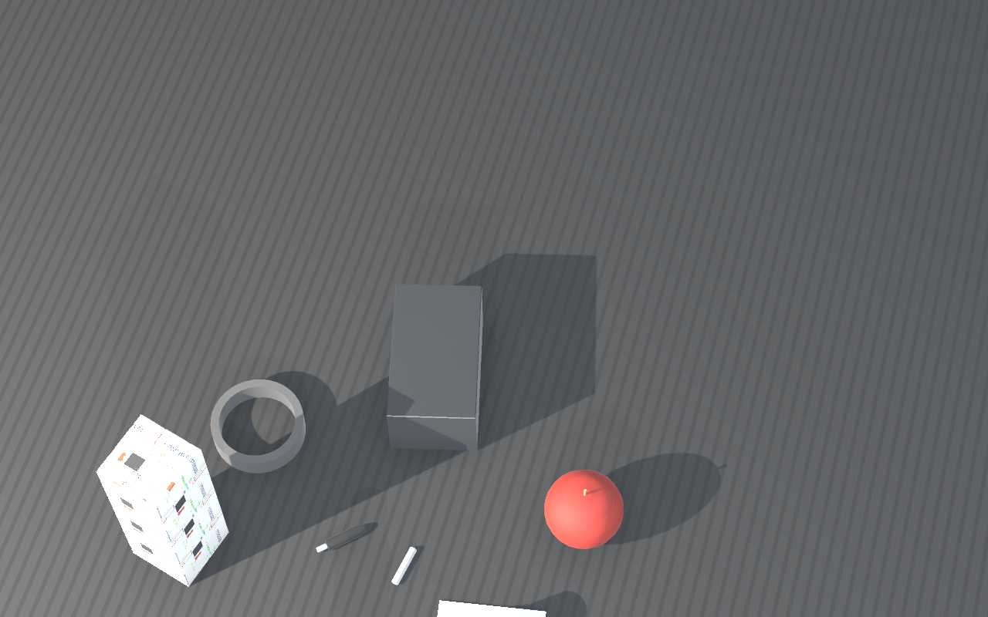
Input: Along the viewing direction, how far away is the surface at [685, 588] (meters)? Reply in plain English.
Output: Approximately 1.89 m.
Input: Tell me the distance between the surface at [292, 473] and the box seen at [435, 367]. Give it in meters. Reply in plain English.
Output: It's about 0.18 m.
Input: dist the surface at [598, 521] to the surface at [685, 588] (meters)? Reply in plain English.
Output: About 0.11 m apart.
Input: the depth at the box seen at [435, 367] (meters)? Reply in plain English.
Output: Roughly 1.92 m from the viewpoint.
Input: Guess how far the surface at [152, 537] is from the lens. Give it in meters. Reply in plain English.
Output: Maybe 1.82 m.
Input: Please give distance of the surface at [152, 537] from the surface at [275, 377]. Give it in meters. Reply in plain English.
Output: Close to 0.25 m.
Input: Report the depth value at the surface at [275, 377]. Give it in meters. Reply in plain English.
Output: Close to 2.00 m.
